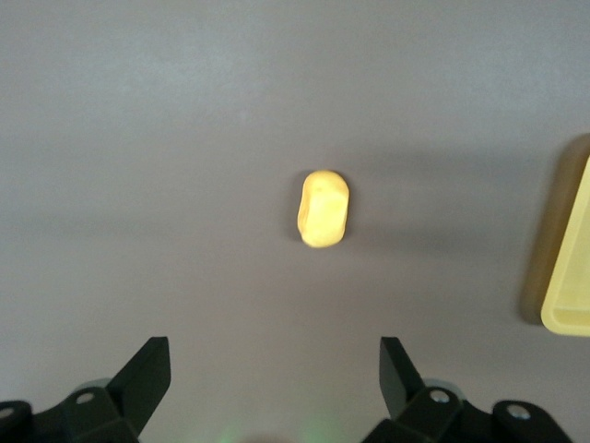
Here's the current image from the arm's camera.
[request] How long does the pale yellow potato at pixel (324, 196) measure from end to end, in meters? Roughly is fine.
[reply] 0.09 m or so.
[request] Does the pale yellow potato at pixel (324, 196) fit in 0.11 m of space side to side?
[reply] yes
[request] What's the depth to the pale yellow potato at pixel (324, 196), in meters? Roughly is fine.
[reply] I'd say 0.39 m.
